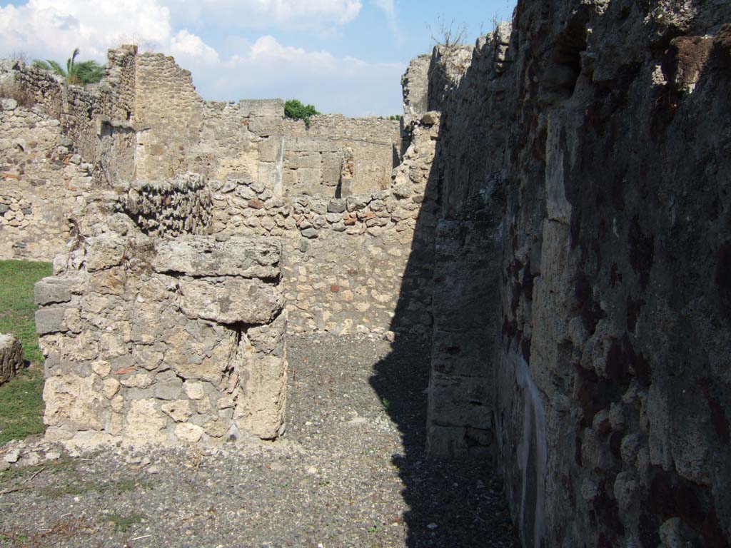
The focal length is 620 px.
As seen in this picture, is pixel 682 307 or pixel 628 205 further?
pixel 628 205

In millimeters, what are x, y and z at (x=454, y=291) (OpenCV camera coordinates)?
(604, 119, 4188)

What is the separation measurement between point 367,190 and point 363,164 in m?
1.41

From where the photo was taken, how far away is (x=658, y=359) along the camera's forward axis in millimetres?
1485

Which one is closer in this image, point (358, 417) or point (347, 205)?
point (358, 417)

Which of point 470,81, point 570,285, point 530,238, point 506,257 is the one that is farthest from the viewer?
point 470,81

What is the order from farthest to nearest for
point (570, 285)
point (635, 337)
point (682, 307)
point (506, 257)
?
point (506, 257) > point (570, 285) > point (635, 337) > point (682, 307)

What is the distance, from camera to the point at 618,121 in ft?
6.13

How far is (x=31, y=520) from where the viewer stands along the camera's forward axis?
3.28 metres

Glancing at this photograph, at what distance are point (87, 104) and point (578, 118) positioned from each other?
13.3 m

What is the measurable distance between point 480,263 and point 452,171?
3.22 m

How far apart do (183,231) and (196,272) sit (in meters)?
2.12

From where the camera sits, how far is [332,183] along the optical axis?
14.4 metres

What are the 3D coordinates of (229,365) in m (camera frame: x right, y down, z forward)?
(-0.94, 0.63, 4.24)

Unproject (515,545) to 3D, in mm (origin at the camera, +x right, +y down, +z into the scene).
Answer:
(768, 1395, 3164)

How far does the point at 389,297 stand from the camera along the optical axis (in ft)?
24.6

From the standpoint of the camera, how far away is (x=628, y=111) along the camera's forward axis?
1.78m

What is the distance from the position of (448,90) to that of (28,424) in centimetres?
639

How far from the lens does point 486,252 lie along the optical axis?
4168mm

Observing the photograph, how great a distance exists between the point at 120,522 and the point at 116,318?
1.38 m

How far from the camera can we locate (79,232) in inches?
176

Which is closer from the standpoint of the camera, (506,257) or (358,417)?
(506,257)

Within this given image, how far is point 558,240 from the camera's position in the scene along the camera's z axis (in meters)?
2.51
